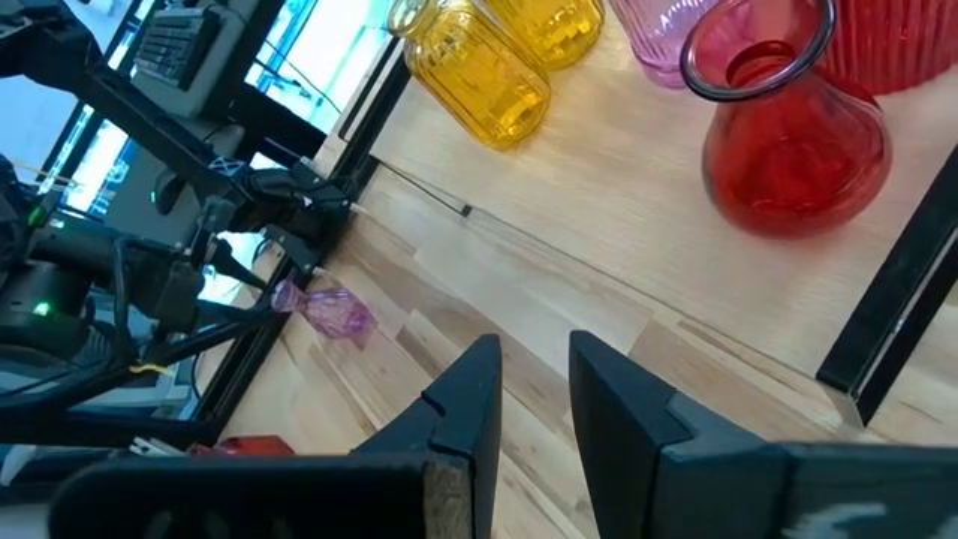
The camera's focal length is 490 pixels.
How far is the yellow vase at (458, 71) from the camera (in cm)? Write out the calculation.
Physical size ~ 5.6 cm
Opposite edges: (434, 96), (500, 30)
Apparent size = sqrt((500 - 434)**2 + (96 - 30)**2) = 93 px
Distance from the camera = focal length * physical size / apparent size = 490 * 5.6 / 93 = 29.5 cm
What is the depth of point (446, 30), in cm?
27.6
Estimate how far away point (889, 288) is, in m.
0.164
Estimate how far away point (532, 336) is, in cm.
45.9
